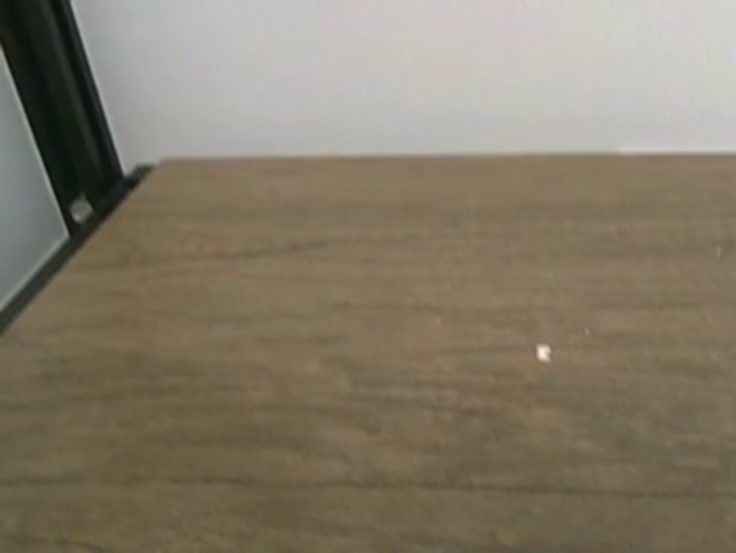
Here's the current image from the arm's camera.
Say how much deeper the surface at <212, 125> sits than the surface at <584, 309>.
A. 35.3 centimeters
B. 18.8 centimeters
B.

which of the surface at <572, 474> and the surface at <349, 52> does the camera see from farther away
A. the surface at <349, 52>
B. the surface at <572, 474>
A.

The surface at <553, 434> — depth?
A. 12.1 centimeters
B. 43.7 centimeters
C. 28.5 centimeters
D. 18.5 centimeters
C.

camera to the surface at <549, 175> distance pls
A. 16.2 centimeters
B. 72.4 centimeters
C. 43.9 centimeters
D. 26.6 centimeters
C.

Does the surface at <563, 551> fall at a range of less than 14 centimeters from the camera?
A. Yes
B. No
B.

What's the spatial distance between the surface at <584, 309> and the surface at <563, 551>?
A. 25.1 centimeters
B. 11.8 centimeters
B.

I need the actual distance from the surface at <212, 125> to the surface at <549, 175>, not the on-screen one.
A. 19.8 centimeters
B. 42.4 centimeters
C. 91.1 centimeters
A.

